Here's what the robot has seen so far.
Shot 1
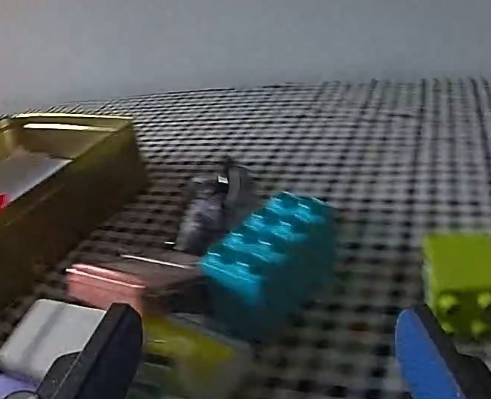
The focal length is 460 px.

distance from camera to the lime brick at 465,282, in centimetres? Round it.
16 cm
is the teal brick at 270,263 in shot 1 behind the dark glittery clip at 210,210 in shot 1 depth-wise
No
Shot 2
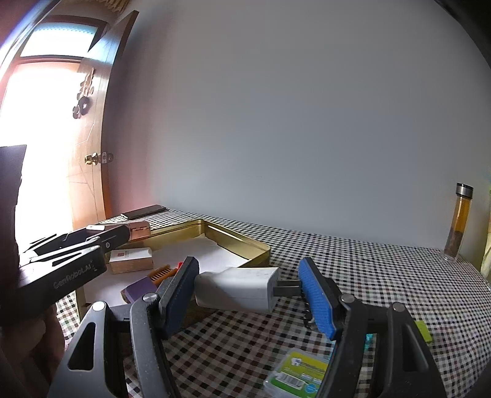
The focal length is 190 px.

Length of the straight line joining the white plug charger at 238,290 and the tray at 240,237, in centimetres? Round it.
24 cm
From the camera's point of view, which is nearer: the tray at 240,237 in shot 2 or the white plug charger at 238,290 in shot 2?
The white plug charger
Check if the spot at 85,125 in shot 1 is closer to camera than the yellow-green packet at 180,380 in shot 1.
No
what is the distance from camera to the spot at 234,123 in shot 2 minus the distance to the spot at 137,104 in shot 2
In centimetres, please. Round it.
-14 cm
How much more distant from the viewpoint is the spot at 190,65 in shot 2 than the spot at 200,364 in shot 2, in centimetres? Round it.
39 cm
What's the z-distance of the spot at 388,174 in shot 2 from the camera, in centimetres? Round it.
38 cm
